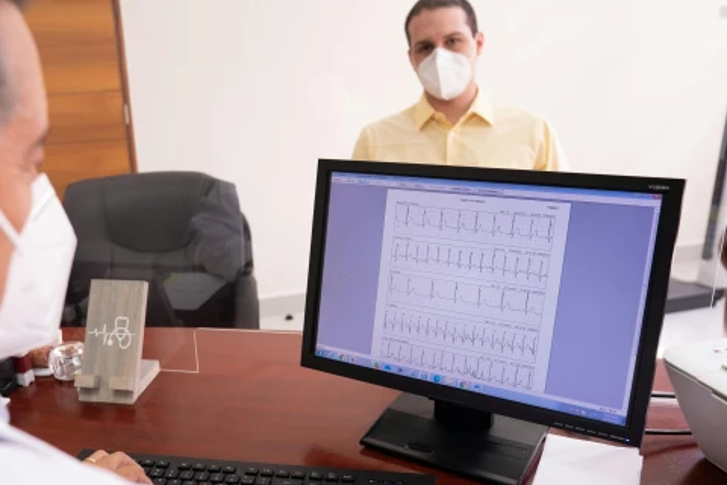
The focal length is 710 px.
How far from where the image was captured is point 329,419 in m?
1.10

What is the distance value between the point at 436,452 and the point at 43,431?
61 cm

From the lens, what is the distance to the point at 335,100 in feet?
7.33

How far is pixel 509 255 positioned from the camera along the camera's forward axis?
37.7 inches

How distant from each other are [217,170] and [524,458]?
4.80 ft

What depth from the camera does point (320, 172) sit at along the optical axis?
1.06 m

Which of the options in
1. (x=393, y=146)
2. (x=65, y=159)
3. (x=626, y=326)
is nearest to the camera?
(x=626, y=326)

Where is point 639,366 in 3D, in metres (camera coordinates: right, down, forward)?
(0.33, 0.15, 0.90)

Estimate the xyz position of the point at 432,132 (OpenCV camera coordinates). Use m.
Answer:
(0.20, -0.32, 2.16)

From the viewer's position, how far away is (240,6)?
85.3 inches

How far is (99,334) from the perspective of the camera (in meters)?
1.19

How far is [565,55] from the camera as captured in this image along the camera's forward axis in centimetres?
229

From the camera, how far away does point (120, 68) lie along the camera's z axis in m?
2.19

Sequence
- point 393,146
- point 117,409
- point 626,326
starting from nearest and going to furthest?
point 626,326, point 117,409, point 393,146

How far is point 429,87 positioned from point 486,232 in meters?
1.22

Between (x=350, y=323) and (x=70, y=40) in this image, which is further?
(x=70, y=40)

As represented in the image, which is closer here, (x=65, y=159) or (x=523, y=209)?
(x=523, y=209)

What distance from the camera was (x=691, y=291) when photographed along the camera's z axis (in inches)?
93.9

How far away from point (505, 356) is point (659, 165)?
146 centimetres

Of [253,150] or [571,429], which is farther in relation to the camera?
[253,150]

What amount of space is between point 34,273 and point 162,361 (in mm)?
681

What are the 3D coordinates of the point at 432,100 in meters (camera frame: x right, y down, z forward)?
(0.19, -0.41, 2.13)

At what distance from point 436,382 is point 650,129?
4.99ft
